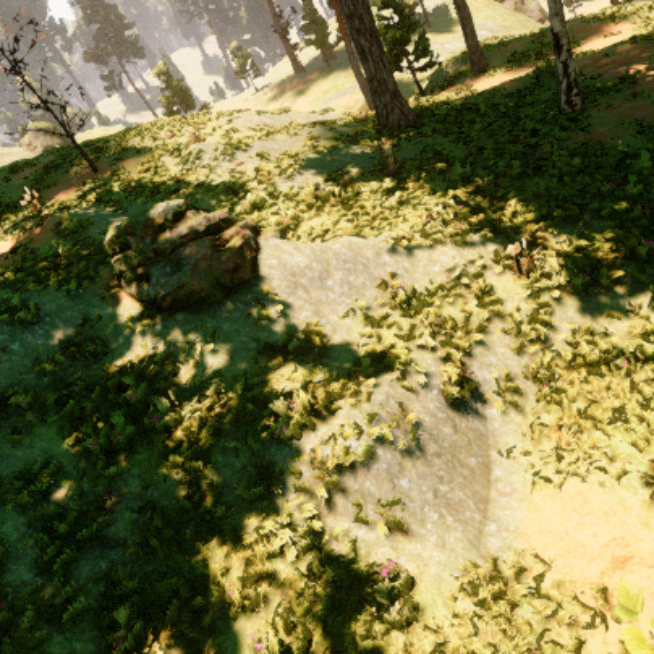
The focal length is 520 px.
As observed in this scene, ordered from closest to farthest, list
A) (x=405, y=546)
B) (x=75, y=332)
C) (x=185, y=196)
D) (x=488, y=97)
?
(x=405, y=546), (x=75, y=332), (x=185, y=196), (x=488, y=97)

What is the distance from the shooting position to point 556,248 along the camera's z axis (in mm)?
10378

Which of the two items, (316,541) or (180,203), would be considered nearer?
(316,541)

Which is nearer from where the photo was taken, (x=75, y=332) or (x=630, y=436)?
(x=630, y=436)

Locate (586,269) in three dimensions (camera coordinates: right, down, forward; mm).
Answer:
(4836, -1146, 9905)

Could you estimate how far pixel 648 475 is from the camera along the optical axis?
7.39 meters

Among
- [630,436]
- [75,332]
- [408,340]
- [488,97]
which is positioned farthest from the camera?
[488,97]

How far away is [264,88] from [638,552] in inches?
2360

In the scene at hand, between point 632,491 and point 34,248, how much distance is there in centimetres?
1346

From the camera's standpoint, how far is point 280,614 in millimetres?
6815

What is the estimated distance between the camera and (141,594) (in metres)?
7.22

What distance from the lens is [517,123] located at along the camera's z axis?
1582 cm

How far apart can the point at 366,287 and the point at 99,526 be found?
610 centimetres

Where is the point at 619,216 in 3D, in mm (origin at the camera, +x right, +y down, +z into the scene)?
(5941, -2332, 10685)

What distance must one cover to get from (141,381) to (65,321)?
246 centimetres

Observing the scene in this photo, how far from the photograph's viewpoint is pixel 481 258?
10.6 meters

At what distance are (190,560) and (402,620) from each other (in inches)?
116

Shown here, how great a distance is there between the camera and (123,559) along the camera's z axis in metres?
7.62

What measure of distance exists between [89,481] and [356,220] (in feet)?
25.6

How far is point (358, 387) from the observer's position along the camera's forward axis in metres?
8.51

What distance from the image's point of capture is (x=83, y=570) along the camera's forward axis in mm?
7378

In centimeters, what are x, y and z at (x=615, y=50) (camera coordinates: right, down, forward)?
(1030, -991, 1782)

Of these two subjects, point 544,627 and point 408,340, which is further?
point 408,340
